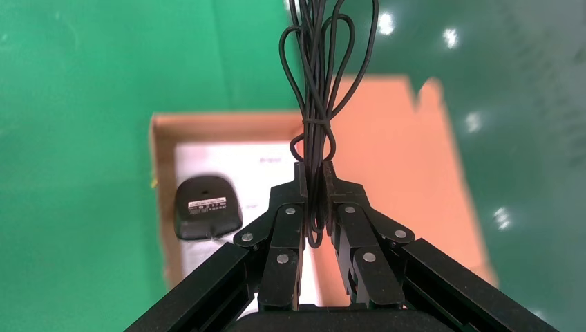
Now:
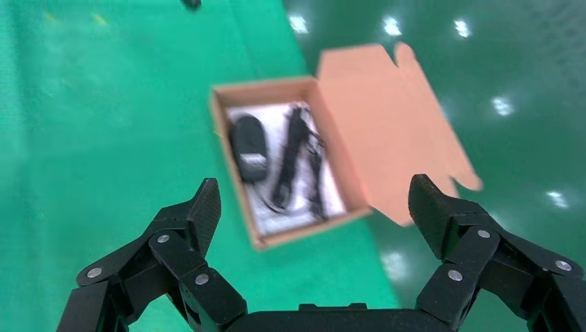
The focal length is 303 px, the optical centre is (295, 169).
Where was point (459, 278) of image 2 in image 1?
on the gripper
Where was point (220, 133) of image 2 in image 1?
[155, 184]
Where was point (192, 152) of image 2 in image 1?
[104, 212]
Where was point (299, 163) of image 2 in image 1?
hidden
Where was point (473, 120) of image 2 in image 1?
[494, 189]
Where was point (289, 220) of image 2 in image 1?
hidden
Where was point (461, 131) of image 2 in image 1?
[479, 200]
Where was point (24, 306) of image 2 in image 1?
out of view
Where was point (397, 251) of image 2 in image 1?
out of view
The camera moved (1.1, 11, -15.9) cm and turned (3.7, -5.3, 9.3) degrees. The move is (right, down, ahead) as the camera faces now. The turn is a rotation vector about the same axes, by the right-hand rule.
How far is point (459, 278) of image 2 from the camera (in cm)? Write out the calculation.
Match in image 1: it moves with the camera, so can't triangulate
Estimated depth: about 8.0 cm
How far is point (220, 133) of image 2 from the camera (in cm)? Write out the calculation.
Match in image 1: (155, 184)
Lens distortion: small
With the camera's turn undone = (155, 184) rotated by (-3.7, 5.3, -9.3) degrees = (192, 222)
Disparity in y = 222 - 133 = 89 px
Pixels from centre = 222 - 169 = 53 px
Depth = (focal length * move down - pixels from centre * move ahead) / disparity = (303 * 11 - 53 * (-15.9)) / 89 = (3333 - (-842.7)) / 89 = 4175.7 / 89 = 46.9 cm
